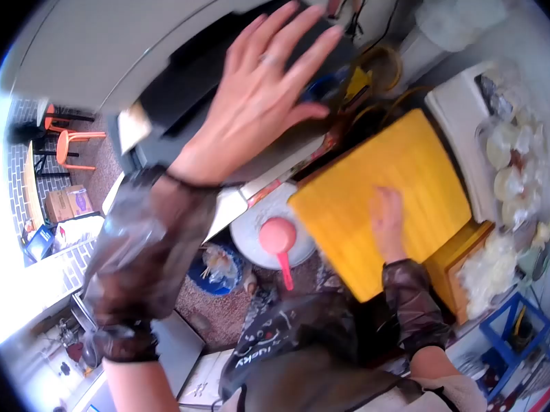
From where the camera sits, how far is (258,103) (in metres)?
0.162

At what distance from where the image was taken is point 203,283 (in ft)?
3.418

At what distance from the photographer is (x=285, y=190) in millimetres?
865

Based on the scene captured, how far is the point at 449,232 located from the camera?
1.449 ft

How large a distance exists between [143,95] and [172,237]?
0.621 feet

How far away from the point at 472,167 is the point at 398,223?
0.357m

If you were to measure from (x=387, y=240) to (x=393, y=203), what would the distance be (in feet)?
0.244

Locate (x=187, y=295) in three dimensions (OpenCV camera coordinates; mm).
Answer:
(-676, 672, 1403)

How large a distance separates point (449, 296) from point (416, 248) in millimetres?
316

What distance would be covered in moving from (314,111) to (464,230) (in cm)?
69.6

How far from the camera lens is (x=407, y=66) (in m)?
0.441

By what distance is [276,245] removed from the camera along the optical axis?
849 mm

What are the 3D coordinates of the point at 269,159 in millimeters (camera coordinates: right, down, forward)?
(-18, -144, 648)

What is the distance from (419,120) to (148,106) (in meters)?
0.581

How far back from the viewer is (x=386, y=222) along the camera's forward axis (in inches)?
14.20

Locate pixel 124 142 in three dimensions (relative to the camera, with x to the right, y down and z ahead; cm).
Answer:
(-21.6, -9.0, 23.5)

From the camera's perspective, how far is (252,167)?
64.5 centimetres

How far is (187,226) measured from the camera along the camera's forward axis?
206mm
